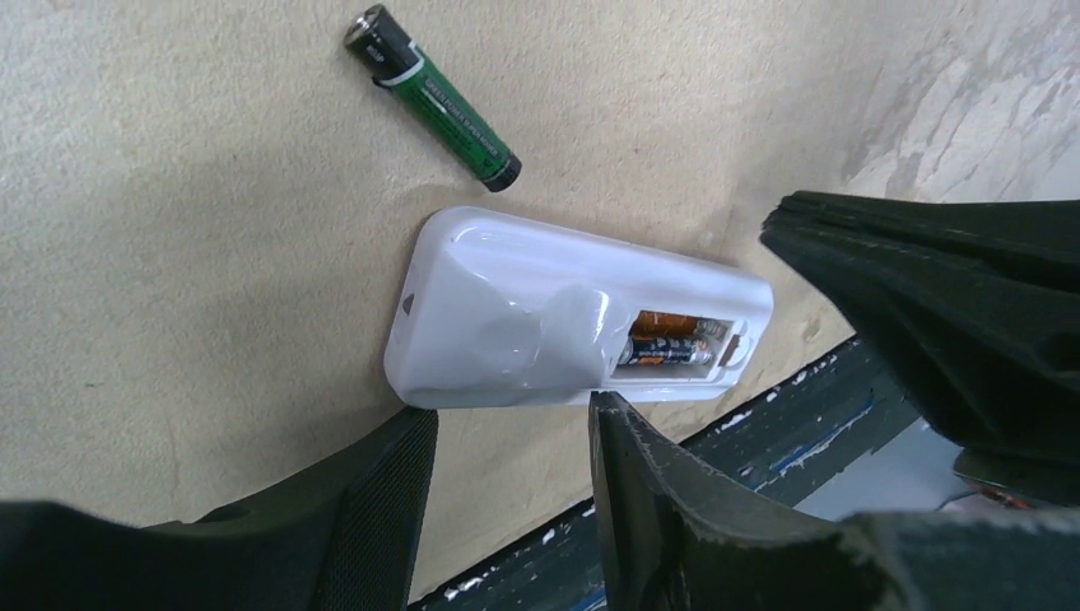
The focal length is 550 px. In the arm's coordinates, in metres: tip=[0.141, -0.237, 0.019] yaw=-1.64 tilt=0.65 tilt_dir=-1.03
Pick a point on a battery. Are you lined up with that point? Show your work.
Battery: at (380, 45)
Going straight down, the gripper lands at: (519, 400)
Gap right in the picture ≈ -0.026 m
Gap up in the picture ≈ 0.087 m
Picture right, in the arm's axes = (cos(yaw), sin(yaw)) = (cos(-1.64), sin(-1.64)) = (-0.069, -0.998)
Picture up, in the arm's axes = (-sin(yaw), cos(yaw)) = (0.998, -0.069)
Move = gap right × picture right + gap up × picture up = -0.026 × (-0.069, -0.998) + 0.087 × (0.998, -0.069) = (0.089, 0.020) m
Target = tip + move = (0.141, -0.237) + (0.089, 0.020) = (0.230, -0.217) m
Length of the move = √(0.089² + 0.020²) = 0.091 m
Lined up (within 0.02 m)? 0.091 ≥ 0.02, so no
